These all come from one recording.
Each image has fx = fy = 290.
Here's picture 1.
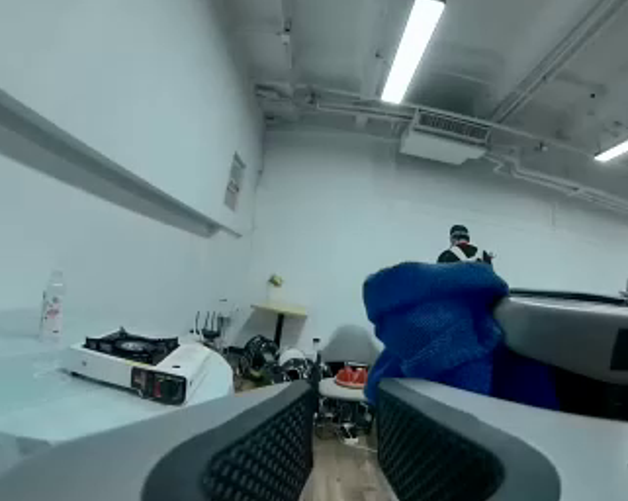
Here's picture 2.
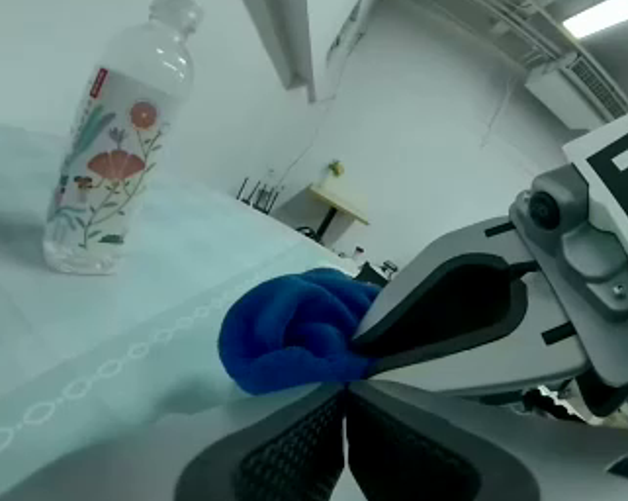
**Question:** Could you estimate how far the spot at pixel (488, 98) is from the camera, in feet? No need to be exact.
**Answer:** That's 9 ft.

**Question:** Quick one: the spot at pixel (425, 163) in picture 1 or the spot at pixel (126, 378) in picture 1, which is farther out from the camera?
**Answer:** The spot at pixel (425, 163) in picture 1 lies farther out.

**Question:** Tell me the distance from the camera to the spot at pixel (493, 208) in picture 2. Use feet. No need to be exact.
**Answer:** Estimated at 9 ft.

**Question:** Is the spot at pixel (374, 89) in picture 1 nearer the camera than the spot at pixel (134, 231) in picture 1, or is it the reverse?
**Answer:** The spot at pixel (134, 231) in picture 1 is closer to the camera.

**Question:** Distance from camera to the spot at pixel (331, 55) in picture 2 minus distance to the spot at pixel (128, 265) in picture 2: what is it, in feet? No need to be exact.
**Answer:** By about 6 ft.

